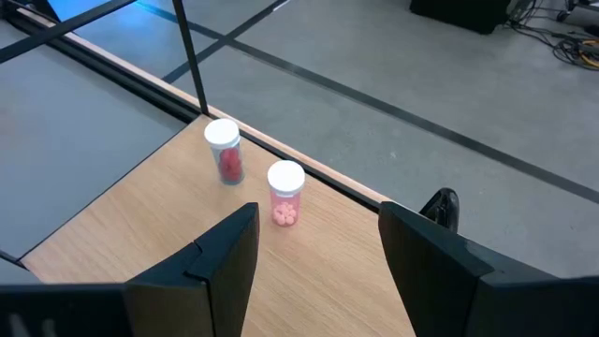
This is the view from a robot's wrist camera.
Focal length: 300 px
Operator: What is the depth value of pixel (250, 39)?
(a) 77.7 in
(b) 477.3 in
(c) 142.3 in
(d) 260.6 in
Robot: a
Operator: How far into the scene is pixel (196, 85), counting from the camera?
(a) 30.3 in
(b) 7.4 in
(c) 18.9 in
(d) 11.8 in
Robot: d
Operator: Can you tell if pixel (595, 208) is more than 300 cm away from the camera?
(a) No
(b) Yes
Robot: a
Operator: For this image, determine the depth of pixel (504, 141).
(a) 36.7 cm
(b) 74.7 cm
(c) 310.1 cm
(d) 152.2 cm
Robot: d
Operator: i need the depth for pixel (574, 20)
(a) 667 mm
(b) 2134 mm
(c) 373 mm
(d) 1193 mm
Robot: b
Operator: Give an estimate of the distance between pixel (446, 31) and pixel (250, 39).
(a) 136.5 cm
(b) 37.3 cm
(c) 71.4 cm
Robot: a
